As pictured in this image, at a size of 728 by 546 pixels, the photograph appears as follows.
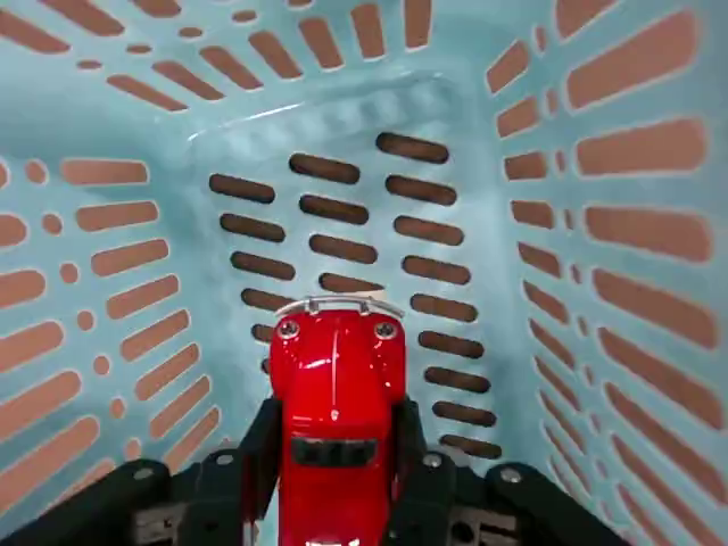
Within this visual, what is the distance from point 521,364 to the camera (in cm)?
24.2

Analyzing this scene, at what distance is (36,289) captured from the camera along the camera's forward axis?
0.15m

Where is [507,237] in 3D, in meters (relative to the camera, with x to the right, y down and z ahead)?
(0.072, -0.021, 0.224)

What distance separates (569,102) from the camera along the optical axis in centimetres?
12.9

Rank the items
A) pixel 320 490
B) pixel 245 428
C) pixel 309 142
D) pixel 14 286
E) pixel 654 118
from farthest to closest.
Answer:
pixel 245 428 > pixel 309 142 > pixel 14 286 > pixel 320 490 > pixel 654 118

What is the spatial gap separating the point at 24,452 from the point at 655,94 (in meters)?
0.20

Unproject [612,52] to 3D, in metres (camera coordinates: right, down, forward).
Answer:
(0.058, -0.054, 0.103)

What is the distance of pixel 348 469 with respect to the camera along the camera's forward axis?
12.5 centimetres

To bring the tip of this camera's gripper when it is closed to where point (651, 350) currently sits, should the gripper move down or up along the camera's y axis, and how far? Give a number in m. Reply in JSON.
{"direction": "up", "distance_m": 0.032}

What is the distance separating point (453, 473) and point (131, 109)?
0.19 meters

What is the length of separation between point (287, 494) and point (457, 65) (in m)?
0.19

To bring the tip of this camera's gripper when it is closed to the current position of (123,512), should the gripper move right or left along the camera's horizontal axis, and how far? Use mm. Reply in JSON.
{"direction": "left", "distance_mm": 43}

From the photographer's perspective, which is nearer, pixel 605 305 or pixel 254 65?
pixel 605 305

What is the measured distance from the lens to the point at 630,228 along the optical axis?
0.369ft

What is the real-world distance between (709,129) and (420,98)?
0.16m

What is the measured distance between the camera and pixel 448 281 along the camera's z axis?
0.24 m

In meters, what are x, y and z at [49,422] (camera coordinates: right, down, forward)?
(-0.108, 0.049, 0.150)

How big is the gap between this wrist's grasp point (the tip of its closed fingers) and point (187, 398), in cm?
10.5

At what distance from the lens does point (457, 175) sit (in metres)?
0.23

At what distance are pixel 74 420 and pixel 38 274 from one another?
54mm

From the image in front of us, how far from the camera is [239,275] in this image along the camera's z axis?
251mm

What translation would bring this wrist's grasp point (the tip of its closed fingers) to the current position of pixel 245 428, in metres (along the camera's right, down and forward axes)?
(-0.065, 0.040, 0.110)

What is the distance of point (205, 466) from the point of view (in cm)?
10.4

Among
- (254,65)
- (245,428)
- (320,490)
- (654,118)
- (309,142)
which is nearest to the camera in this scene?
(654,118)

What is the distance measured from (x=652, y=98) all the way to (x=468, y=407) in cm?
20.0

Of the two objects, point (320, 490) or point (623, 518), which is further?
point (623, 518)

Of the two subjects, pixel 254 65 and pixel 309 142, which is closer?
pixel 254 65
